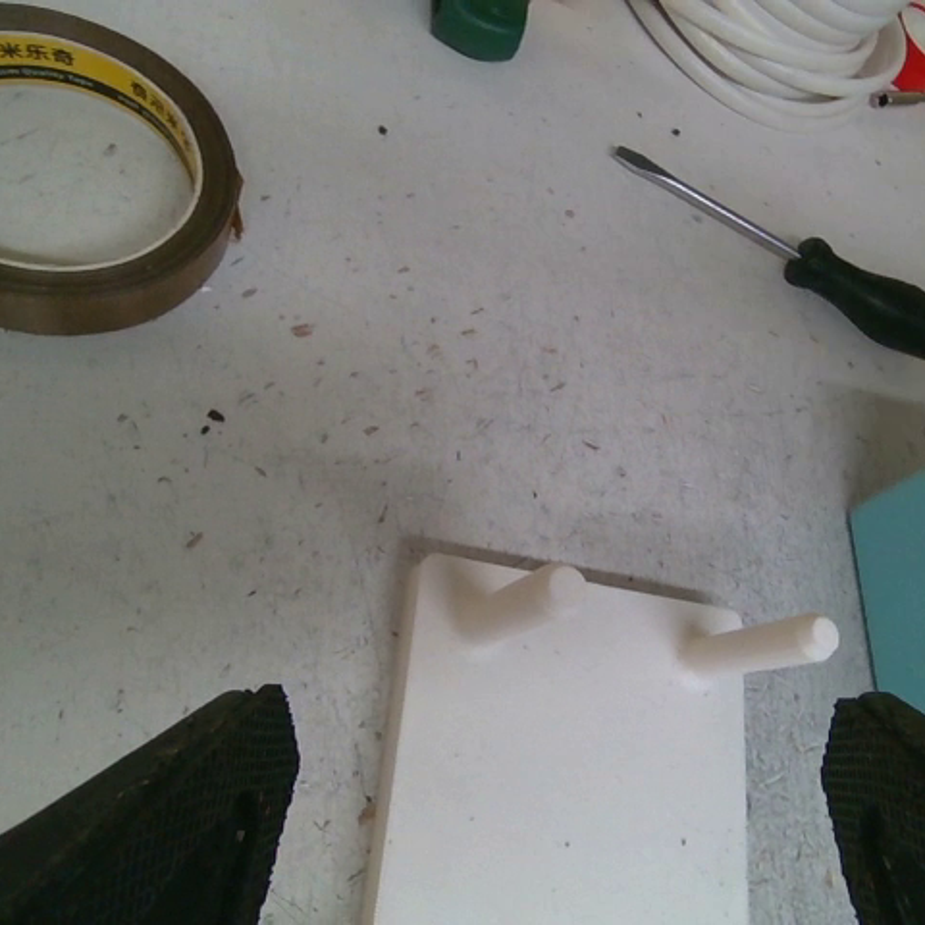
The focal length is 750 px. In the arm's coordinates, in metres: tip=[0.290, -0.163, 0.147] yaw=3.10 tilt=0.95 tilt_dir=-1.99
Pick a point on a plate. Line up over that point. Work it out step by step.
Plate: pixel (561, 773)
Spot straight below the gripper: (348, 768)
Gap right in the picture ≈ 0.059 m
Gap up in the picture ≈ -0.001 m
Picture right, in the arm's axes = (cos(yaw), sin(yaw)) = (cos(3.10), sin(3.10)) = (-0.999, 0.042)
Picture up, in the arm's axes = (-sin(yaw), cos(yaw)) = (-0.042, -0.999)
Move = gap right · picture right + gap up · picture up = 0.059 · (-0.999, 0.042) + (-0.001) · (-0.042, -0.999) = (-0.059, 0.003) m
Goal = tip + move = (0.290, -0.163) + (-0.059, 0.003) = (0.231, -0.160) m
Length of the move = √((-0.059)² + 0.003²) = 0.059 m
Lined up before moving (within 0.02 m)? 0.059 ≥ 0.02, so no
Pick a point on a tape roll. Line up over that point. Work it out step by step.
Tape roll: pixel (70, 174)
Spot straight below the gripper: (348, 768)
Gap right in the picture ≈ -0.105 m
Gap up in the picture ≈ 0.169 m
Picture right, in the arm's axes = (cos(yaw), sin(yaw)) = (cos(3.10), sin(3.10)) = (-0.999, 0.042)
Picture up, in the arm's axes = (-sin(yaw), cos(yaw)) = (-0.042, -0.999)
Move = gap right · picture right + gap up · picture up = -0.105 · (-0.999, 0.042) + 0.169 · (-0.042, -0.999) = (0.098, -0.173) m
Goal = tip + move = (0.290, -0.163) + (0.098, -0.173) = (0.388, -0.336) m
Length of the move = √(0.098² + (-0.173)²) = 0.199 m
Lined up before moving (within 0.02 m)? 0.199 ≥ 0.02, so no
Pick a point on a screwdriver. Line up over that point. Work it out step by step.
Screwdriver: pixel (802, 253)
Spot straight below the gripper: (348, 768)
Gap right in the picture ≈ 0.184 m
Gap up in the picture ≈ 0.230 m
Picture right, in the arm's axes = (cos(yaw), sin(yaw)) = (cos(3.10), sin(3.10)) = (-0.999, 0.042)
Picture up, in the arm's axes = (-sin(yaw), cos(yaw)) = (-0.042, -0.999)
Move = gap right · picture right + gap up · picture up = 0.184 · (-0.999, 0.042) + 0.230 · (-0.042, -0.999) = (-0.193, -0.222) m
Goal = tip + move = (0.290, -0.163) + (-0.193, -0.222) = (0.097, -0.385) m
Length of the move = √((-0.193)² + (-0.222)²) = 0.294 m
Lined up before moving (within 0.02 m)? 0.294 ≥ 0.02, so no
